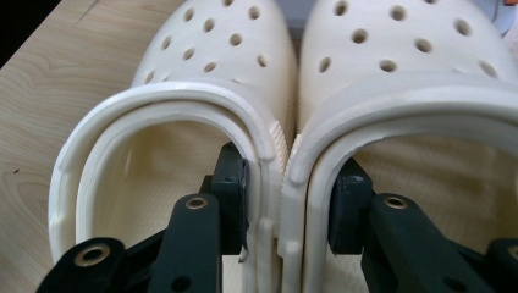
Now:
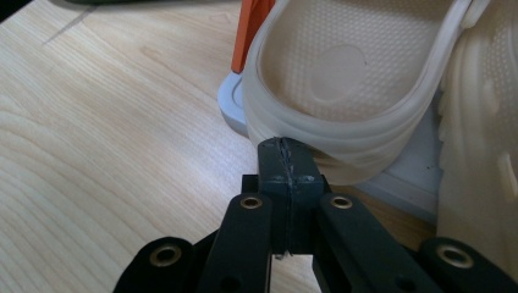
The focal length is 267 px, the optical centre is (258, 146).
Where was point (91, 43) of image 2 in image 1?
[107, 13]
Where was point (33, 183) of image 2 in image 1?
[92, 97]
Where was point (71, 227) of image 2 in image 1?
hidden
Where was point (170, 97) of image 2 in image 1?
hidden
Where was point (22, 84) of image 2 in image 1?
[69, 50]
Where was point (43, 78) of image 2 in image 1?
[81, 43]
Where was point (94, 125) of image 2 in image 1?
[122, 57]
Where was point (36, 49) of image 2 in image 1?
[71, 28]
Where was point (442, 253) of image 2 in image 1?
on the gripper
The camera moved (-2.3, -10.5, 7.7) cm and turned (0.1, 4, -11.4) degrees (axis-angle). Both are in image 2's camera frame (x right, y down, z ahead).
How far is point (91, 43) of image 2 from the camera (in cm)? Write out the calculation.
Match in image 1: (107, 13)
Lens distortion: small
With the camera's turn undone = (107, 13) rotated by (-0.1, -4, 11.4) degrees = (113, -22)
Disparity in y = -22 - 43 = -65 px
Pixels from centre = -22 - 146 = -168 px
Depth = (focal length × move down - pixels from centre × move ahead) / disparity = (267 × (-10.5) - (-168) × 7.7) / (-65) = (-2803.5 - (-1293.6)) / (-65) = -1509.9 / (-65) = 23.2 cm
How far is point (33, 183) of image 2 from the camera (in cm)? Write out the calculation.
Match in image 1: (92, 97)
Lens distortion: small
With the camera's turn undone = (92, 97) rotated by (-0.1, -4, 11.4) degrees = (79, 60)
Disparity in y = 60 - 183 = -123 px
Pixels from centre = 60 - 146 = -86 px
Depth = (focal length × move down - pixels from centre × move ahead) / disparity = (267 × (-10.5) - (-86) × 7.7) / (-123) = (-2803.5 - (-662.2)) / (-123) = -2141.3 / (-123) = 17.4 cm
